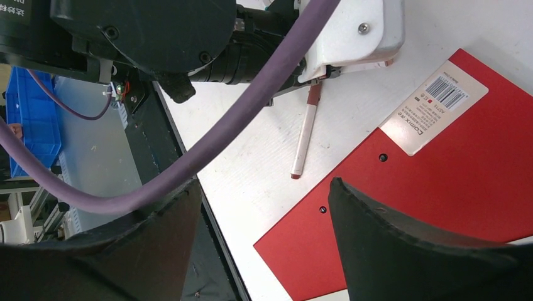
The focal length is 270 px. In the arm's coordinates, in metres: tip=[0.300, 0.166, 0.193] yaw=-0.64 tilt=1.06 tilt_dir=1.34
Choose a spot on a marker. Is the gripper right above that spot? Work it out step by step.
Marker: pixel (313, 98)
Going straight down, the gripper lands at: (356, 175)
Gap right in the image: about -0.051 m
Gap up in the image: about 0.089 m
Image right, in the arm's axes = (cos(yaw), sin(yaw)) = (cos(-0.64), sin(-0.64)) = (0.802, -0.597)
Image up, in the arm's axes = (-sin(yaw), cos(yaw)) = (0.597, 0.802)
Move = gap right * image right + gap up * image up = -0.051 * (0.802, -0.597) + 0.089 * (0.597, 0.802) = (0.012, 0.102) m
New position = tip + move = (0.300, 0.166) + (0.012, 0.102) = (0.312, 0.268) m
Distance to move = sqrt(0.012^2 + 0.102^2) = 0.103 m
Lined up (within 0.02 m)? 0.103 >= 0.02, so no
